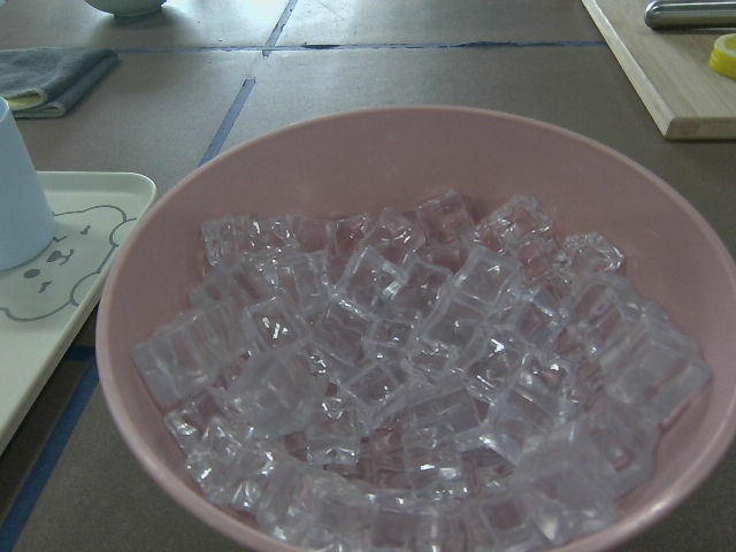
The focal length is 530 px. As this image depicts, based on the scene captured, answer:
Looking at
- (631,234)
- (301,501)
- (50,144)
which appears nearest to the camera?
(301,501)

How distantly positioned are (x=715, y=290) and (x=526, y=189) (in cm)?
9.4

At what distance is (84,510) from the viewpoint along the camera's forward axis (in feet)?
0.728

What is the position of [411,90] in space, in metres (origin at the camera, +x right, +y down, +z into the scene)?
(0.038, -0.167, 0.474)

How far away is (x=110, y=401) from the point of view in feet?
0.465

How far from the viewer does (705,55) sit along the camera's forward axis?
1.487 ft

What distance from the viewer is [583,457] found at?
0.502ft

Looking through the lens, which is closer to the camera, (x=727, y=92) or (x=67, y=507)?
(x=67, y=507)

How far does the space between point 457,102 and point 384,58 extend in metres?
0.116

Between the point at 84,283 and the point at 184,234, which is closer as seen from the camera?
the point at 184,234

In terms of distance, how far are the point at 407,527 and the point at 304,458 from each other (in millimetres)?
47

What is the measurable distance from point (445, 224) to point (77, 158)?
12.85 inches

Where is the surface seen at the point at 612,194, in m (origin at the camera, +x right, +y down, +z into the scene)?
(0.098, -0.034, 0.216)

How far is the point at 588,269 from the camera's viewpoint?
217mm

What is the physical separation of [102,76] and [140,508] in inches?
18.36

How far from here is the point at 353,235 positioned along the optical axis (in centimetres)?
25.1

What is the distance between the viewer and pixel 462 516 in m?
0.148

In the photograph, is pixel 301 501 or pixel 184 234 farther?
pixel 184 234

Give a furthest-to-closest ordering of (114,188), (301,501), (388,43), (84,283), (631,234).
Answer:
(388,43), (114,188), (84,283), (631,234), (301,501)

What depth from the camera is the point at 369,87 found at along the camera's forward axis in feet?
1.577

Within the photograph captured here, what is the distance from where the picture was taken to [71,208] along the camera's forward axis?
14.75 inches

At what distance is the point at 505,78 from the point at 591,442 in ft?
1.294

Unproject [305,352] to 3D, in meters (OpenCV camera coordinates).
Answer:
(-0.024, 0.028, 0.201)
